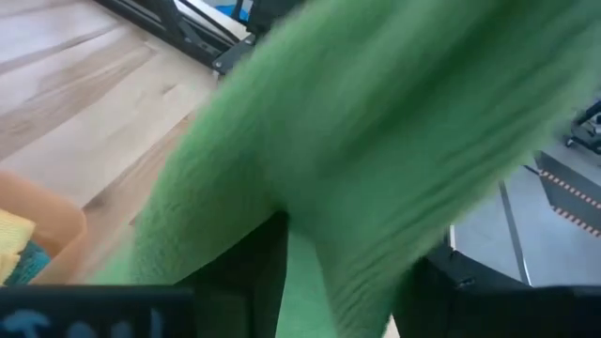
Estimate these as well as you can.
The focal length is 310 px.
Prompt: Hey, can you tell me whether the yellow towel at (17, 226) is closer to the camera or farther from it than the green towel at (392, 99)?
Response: farther

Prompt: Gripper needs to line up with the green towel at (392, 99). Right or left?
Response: right

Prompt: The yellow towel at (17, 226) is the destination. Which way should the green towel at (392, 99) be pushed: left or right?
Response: left

